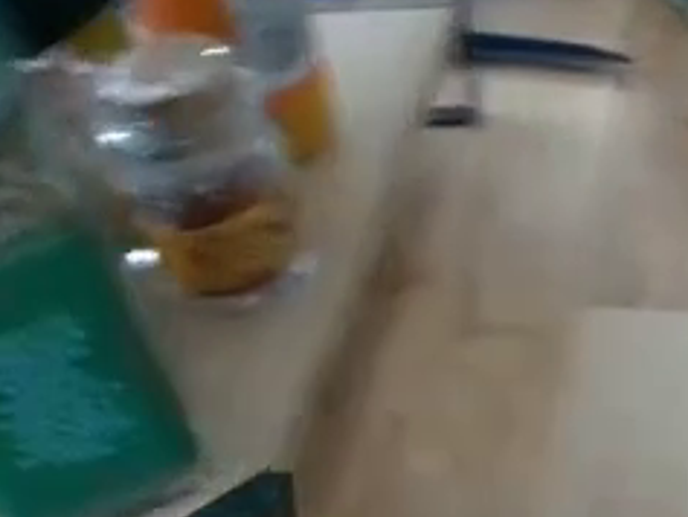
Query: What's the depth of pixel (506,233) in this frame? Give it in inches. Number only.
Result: 12.3
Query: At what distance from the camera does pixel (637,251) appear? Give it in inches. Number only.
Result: 11.5
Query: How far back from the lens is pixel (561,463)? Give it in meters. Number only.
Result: 0.236
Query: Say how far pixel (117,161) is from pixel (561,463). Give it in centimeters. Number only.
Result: 13.2
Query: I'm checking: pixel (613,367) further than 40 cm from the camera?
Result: No
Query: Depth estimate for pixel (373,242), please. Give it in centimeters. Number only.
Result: 26.3
